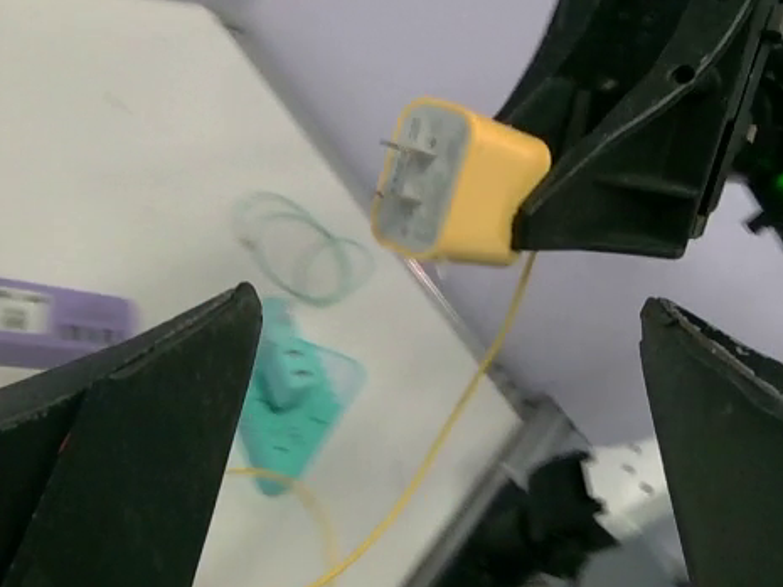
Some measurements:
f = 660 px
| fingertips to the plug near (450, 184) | 4 cm |
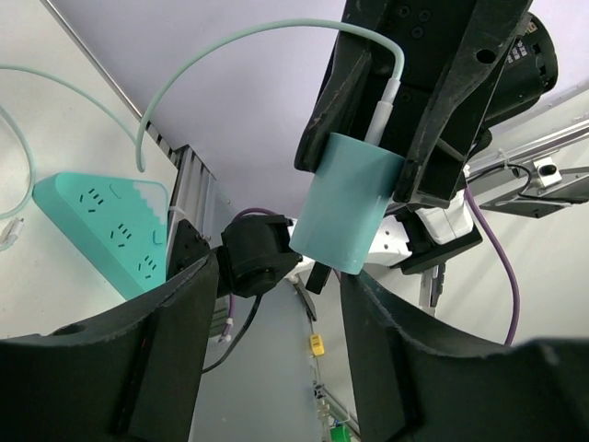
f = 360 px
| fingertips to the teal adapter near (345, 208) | 5 cm |
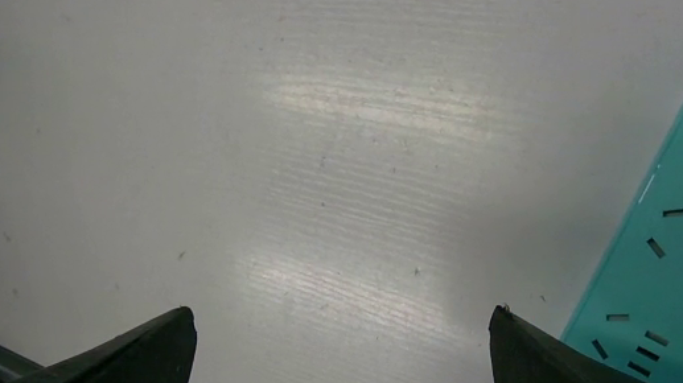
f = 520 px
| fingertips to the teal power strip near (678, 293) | 12 cm |
